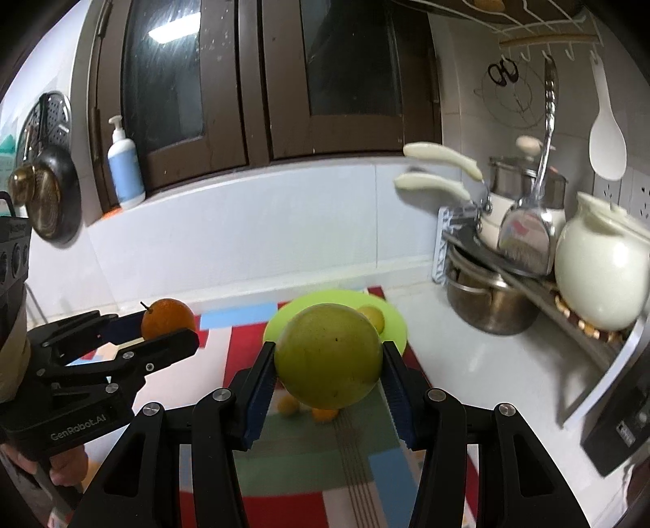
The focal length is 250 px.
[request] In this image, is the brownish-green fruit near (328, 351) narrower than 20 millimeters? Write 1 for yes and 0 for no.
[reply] 0
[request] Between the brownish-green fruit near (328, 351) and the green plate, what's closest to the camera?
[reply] the brownish-green fruit
